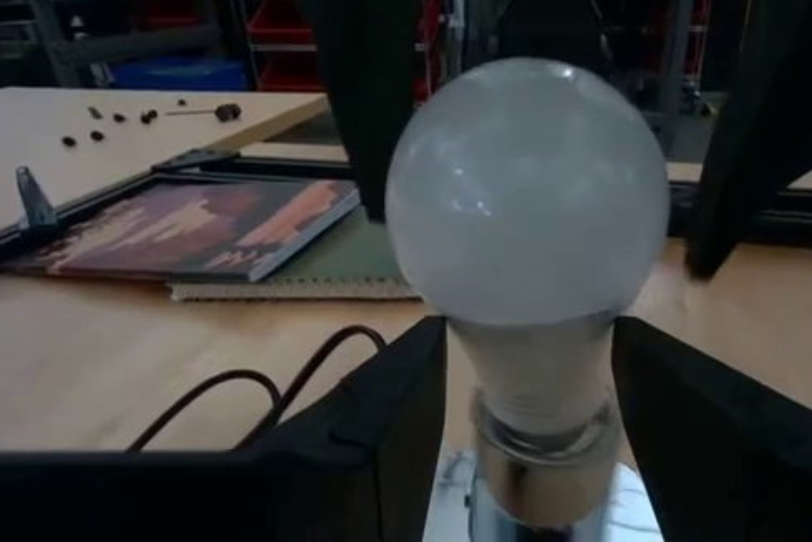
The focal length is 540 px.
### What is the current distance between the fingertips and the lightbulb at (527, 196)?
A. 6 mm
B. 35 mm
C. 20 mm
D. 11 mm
B

